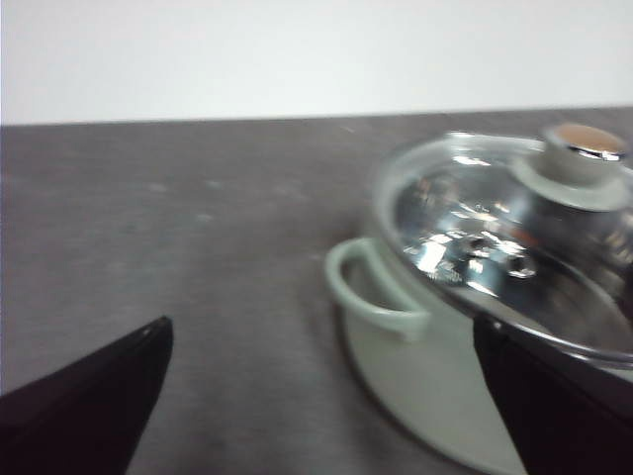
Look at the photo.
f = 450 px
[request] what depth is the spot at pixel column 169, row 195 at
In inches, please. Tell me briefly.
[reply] 20.9 in or so.
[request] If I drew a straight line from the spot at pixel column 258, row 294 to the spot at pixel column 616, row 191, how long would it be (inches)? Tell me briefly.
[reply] Close to 11.3 in.
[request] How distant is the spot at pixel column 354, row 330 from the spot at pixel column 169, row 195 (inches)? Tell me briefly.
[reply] Estimated: 12.3 in.
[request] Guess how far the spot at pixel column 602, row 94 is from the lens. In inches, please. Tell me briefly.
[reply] Approximately 33.4 in.
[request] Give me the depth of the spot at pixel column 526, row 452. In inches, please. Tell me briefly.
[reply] Maybe 2.4 in.
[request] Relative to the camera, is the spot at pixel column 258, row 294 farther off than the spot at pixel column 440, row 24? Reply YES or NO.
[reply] NO
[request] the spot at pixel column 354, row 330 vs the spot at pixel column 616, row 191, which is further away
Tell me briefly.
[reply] Farther: the spot at pixel column 354, row 330
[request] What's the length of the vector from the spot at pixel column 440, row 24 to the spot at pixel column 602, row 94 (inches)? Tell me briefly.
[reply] 14.8 in
